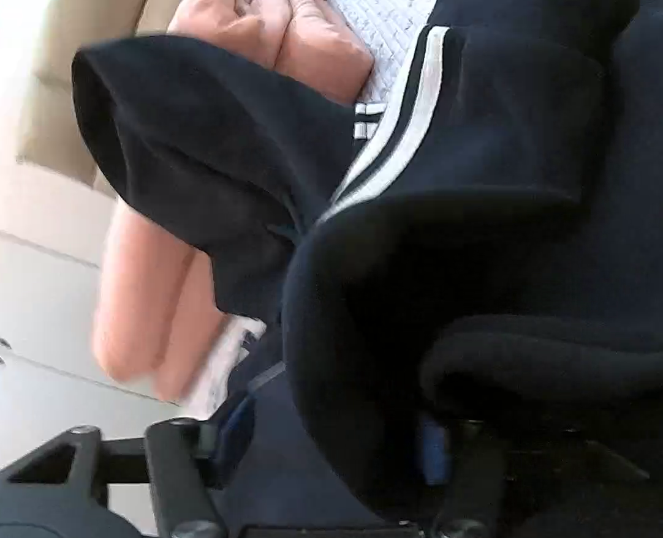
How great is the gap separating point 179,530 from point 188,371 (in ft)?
2.220

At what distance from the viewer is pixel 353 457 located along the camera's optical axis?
9.7 cm

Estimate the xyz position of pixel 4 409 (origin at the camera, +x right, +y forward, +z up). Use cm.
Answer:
(-103.6, 110.7, -43.3)

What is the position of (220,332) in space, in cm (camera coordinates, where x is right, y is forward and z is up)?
(-15.4, 61.6, -8.7)

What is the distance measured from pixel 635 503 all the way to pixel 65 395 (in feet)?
5.065

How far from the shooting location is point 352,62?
371 mm

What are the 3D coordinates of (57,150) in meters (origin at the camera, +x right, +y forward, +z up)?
(-0.780, 1.095, 0.344)

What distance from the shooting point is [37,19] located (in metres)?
1.054

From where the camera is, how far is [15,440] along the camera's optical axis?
1.066 metres

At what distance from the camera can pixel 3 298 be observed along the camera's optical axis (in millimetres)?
1333

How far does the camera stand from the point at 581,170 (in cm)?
9.4

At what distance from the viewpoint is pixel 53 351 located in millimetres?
1315

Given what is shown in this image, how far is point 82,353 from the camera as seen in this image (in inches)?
53.65

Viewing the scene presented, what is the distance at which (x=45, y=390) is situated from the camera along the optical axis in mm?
1221

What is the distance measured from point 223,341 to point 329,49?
0.399 metres
